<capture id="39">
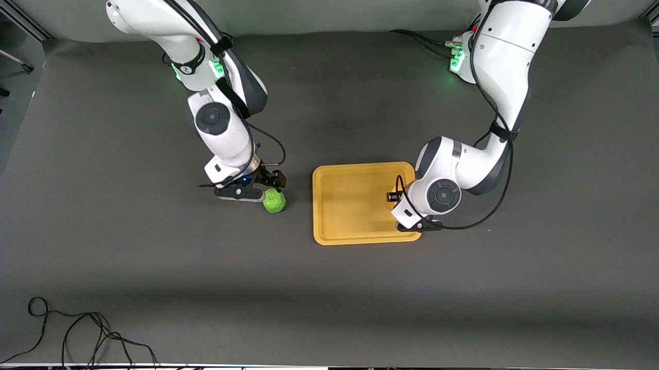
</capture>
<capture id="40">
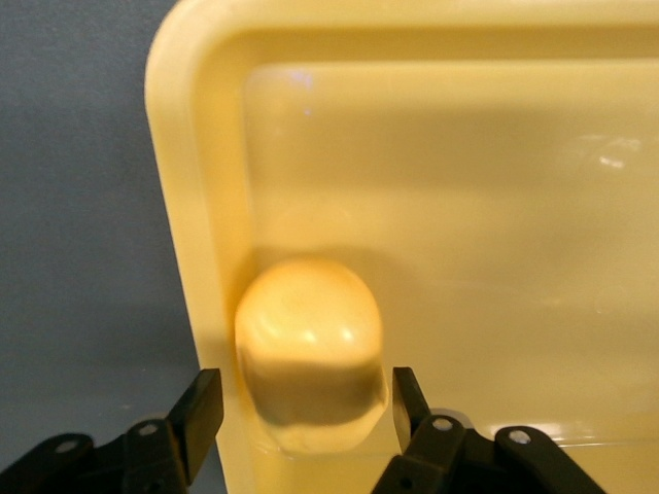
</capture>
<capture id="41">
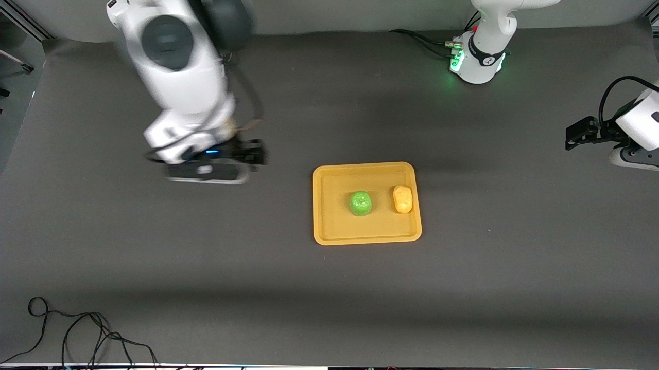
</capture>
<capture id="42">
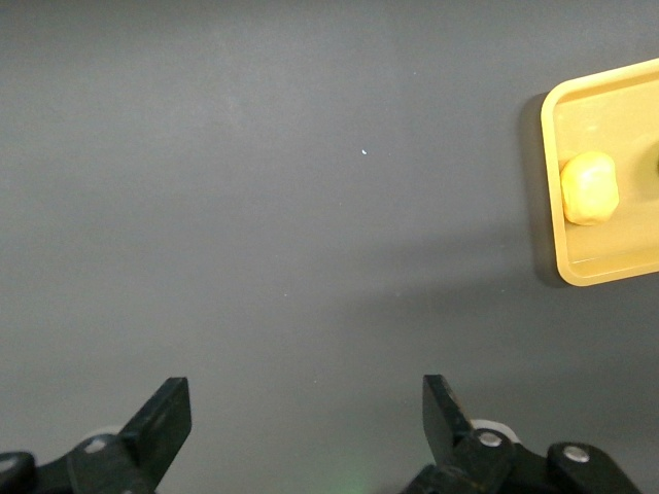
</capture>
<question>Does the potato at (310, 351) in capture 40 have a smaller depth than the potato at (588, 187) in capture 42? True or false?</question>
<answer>true</answer>
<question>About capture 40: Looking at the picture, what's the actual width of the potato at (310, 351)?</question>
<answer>5.6 cm</answer>
